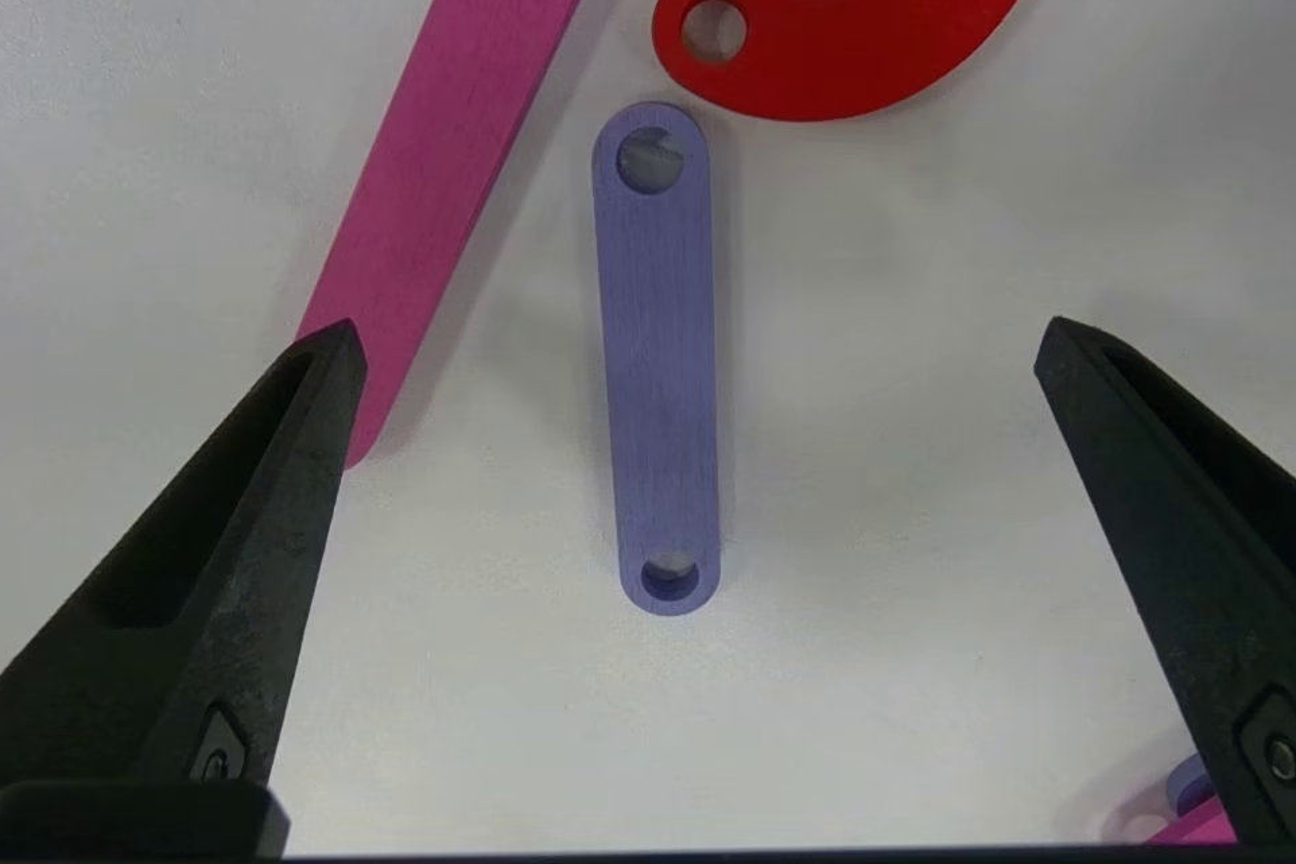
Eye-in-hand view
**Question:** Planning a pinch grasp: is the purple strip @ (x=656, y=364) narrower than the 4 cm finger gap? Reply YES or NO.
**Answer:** YES

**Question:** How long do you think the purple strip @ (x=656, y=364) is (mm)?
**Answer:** ~88 mm

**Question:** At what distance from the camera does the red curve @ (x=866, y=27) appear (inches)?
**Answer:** ~4.9 in

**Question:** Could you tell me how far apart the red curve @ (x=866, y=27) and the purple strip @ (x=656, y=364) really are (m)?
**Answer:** ~0.060 m

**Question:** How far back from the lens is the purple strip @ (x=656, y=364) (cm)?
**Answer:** ~14.3 cm

